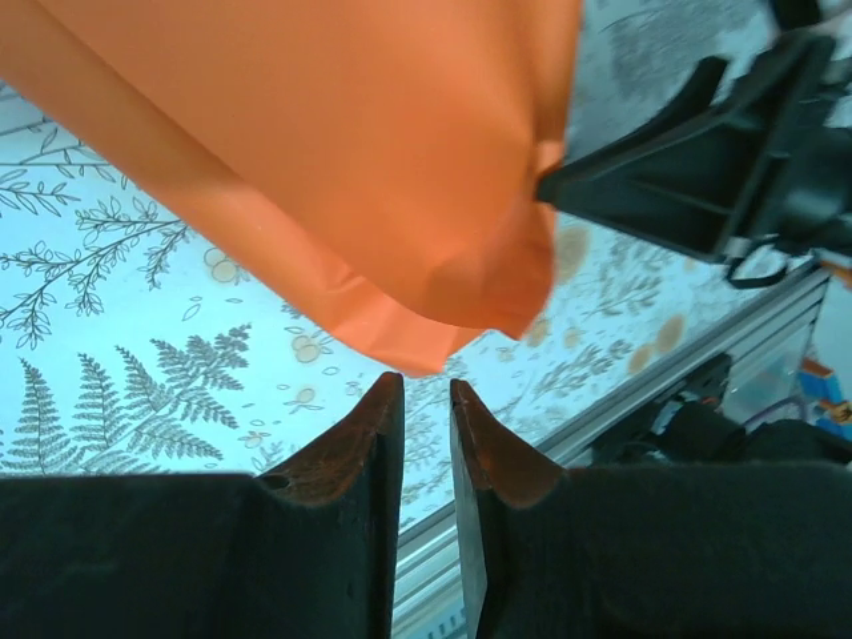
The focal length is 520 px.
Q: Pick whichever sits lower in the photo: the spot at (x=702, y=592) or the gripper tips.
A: the spot at (x=702, y=592)
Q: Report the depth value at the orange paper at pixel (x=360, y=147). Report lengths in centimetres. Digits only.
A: 18.4
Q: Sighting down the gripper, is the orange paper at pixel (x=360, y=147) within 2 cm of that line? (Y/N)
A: N
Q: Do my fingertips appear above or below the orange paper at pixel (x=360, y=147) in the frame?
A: below
